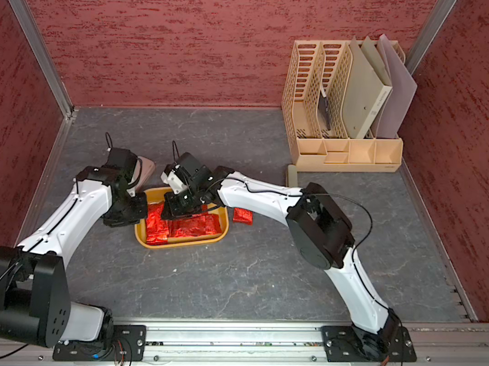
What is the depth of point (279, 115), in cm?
121.4
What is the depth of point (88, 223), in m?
0.548
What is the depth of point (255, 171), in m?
1.069
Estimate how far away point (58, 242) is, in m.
0.466
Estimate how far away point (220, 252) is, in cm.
89.7
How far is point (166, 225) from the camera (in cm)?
90.8
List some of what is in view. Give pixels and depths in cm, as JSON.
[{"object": "lilac file folder", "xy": [392, 120], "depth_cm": 102.6}]
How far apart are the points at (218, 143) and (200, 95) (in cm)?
21.1
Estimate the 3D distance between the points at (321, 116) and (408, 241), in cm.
49.4
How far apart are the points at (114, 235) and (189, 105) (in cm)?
55.8
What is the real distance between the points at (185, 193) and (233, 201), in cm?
16.7
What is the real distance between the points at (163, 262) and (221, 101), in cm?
62.1
